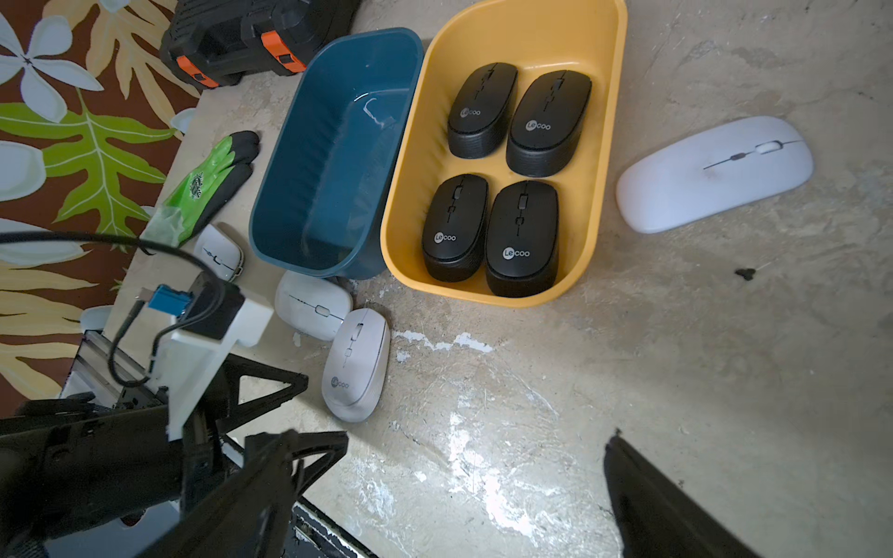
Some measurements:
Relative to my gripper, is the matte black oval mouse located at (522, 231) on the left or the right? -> Right
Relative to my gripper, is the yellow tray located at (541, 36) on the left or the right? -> Right
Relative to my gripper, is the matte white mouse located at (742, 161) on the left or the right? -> Right
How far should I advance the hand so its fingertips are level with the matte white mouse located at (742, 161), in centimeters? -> Approx. 15.7 centimeters
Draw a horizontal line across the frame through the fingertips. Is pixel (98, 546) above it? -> No
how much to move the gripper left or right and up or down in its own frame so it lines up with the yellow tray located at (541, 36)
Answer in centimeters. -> Right: 8.5 centimeters; up: 14.4 centimeters
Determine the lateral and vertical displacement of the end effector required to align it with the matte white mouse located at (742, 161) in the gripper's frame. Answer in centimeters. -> Right: 19.7 centimeters; up: 6.0 centimeters
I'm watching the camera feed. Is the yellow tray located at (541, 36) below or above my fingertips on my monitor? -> Above
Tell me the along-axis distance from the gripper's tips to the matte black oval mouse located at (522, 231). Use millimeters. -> Approx. 174 millimeters
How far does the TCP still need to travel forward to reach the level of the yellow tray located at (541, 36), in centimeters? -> Approx. 28.2 centimeters
